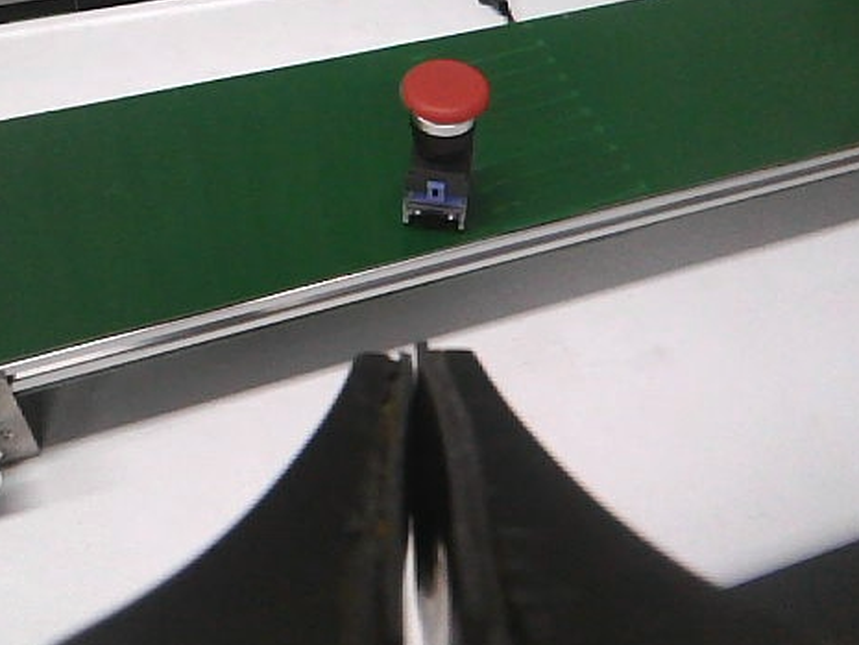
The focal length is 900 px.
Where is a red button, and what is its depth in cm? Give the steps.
Position in the image: (447, 91)
Edges: (401, 91), (488, 91)
Size in pixels = 488 − 401 = 87 px
Physical size ≈ 3.7 cm
Distance from the camera = focal length × physical size ÷ size in pixels = 900 × 3.7 ÷ 87 = 38.3 cm
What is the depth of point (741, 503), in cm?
41.0
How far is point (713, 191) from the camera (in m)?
0.455
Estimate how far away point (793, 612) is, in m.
0.378
